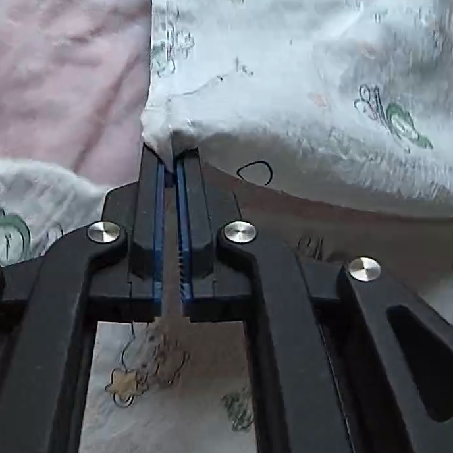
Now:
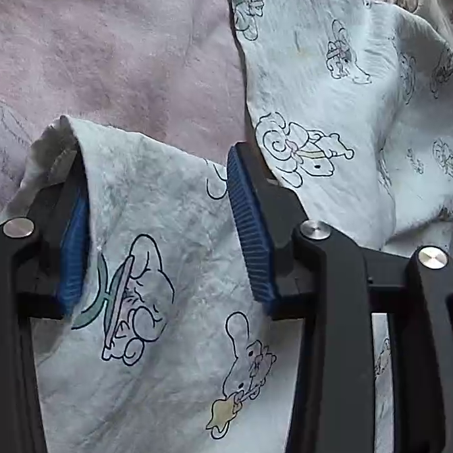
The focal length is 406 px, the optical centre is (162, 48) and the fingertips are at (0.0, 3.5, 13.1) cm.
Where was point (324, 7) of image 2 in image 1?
[279, 30]
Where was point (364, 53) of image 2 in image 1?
[332, 54]
